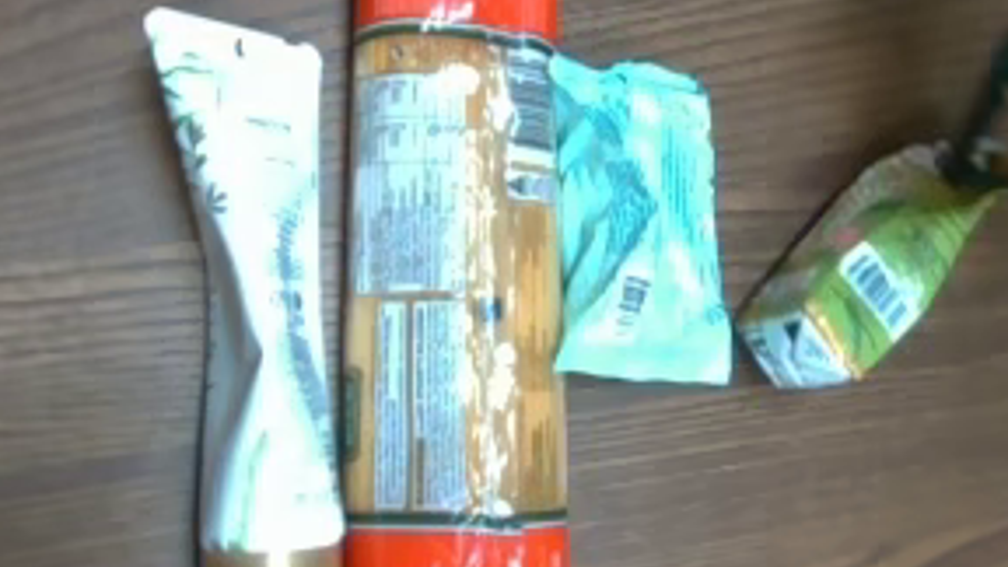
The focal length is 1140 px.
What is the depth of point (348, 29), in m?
0.450
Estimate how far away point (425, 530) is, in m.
0.399
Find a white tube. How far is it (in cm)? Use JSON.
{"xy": [243, 82], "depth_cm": 39.9}
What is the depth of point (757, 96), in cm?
50.2
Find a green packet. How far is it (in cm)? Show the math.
Location: (841, 299)
Opposite edges: (773, 382), (943, 181)
Apparent span = sqrt((943 - 773)^2 + (382 - 181)^2) = 263 px
Physical span: about 10.9 cm
Depth = focal length * physical span / apparent span = 1140 * 10.9 / 263 = 47.2 cm
